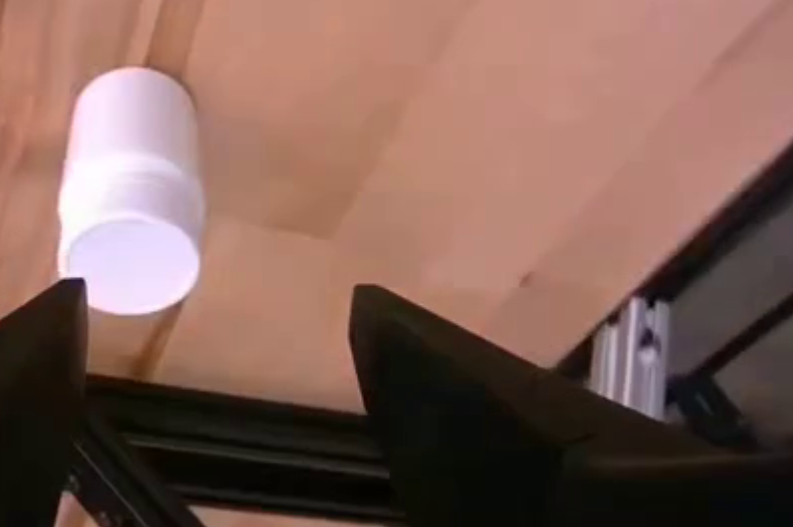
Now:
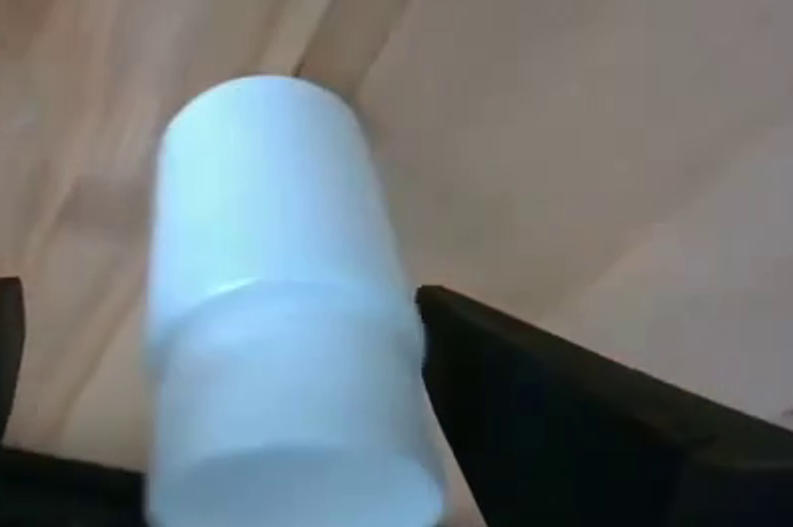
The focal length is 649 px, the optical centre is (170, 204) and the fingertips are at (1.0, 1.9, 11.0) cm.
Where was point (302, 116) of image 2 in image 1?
[143, 86]
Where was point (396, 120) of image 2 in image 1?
[210, 89]
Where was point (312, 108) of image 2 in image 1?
[151, 82]
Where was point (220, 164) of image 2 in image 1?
[98, 114]
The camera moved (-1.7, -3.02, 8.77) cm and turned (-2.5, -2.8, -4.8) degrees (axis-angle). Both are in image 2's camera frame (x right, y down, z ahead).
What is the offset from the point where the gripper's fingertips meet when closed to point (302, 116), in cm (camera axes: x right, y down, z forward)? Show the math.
In image 1: (143, 86)
Lens distortion: small
With the camera's turn undone = (143, 86) rotated by (2.5, 2.8, 4.8) degrees = (186, 56)
Disparity in x = 186 - 302 = -116 px
Pixels from centre = 186 - 170 = 16 px
Depth = (focal length · move right - pixels from centre · move ahead) / disparity = (649 · (-1.7) - 16 · 8.77) / (-116) = (-1103.3 - 140.32) / (-116) = -1243.62 / (-116) = 10.7 cm
Right of the camera = (x - centre x) · depth / focal length = (302 - 170) · 10.7 / 649 = 2.2 cm
Down from the camera = (y - centre y) · depth / focal length = (116 - 204) · 10.7 / 649 = -1.5 cm
From the fingertips = (right, down, depth) - fingertips = (2.2, -1.5, 10.7) - (1.0, 1.9, 11.0) = (1.2, -3.4, -0.3) cm
Is that point where the fingertips would close? no
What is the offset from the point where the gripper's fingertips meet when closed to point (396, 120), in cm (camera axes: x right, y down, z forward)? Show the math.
In image 1: (210, 89)
Lens distortion: small
With the camera's turn undone = (210, 89) rotated by (2.5, 2.8, 4.8) degrees = (253, 64)
Disparity in x = 253 - 396 = -143 px
Pixels from centre = 253 - 170 = 83 px
Depth = (focal length · move right - pixels from centre · move ahead) / disparity = (649 · (-1.7) - 83 · 8.77) / (-143) = (-1103.3 - 727.91) / (-143) = -1831.21 / (-143) = 12.8 cm
Right of the camera = (x - centre x) · depth / focal length = (396 - 170) · 12.8 / 649 = 4.5 cm
Down from the camera = (y - centre y) · depth / focal length = (120 - 204) · 12.8 / 649 = -1.7 cm
From the fingertips = (right, down, depth) - fingertips = (4.5, -1.7, 12.8) - (1.0, 1.9, 11.0) = (3.5, -3.6, 1.8) cm
Is that point where the fingertips would close? no
